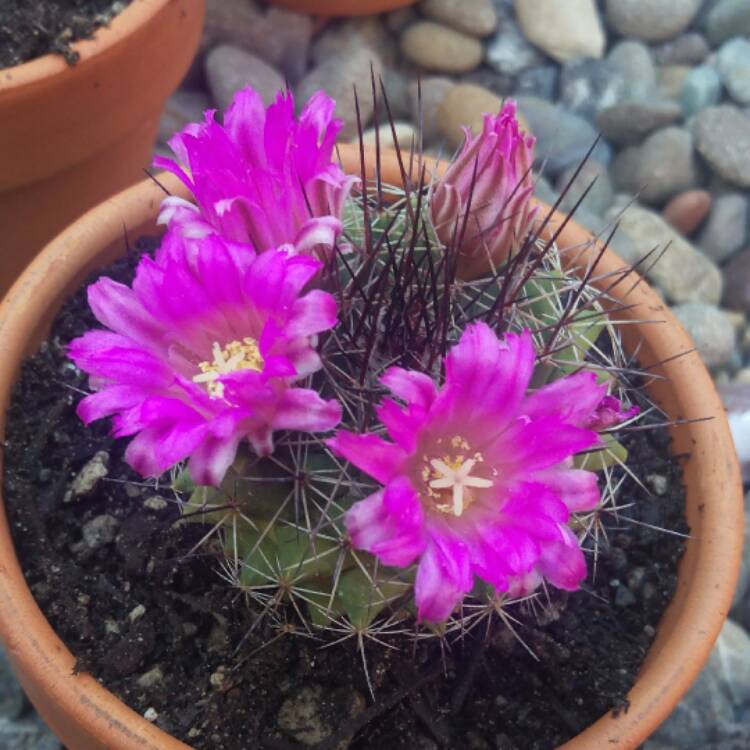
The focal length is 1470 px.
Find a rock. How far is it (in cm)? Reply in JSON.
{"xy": [676, 259], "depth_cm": 39.7}
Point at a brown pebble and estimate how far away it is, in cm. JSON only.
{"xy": [688, 210], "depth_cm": 41.7}
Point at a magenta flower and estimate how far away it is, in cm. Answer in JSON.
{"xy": [477, 473], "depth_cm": 19.8}
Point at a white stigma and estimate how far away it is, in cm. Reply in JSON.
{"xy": [456, 480], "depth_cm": 18.9}
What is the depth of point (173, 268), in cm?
19.1
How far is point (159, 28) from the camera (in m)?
0.296
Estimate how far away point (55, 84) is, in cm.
28.1
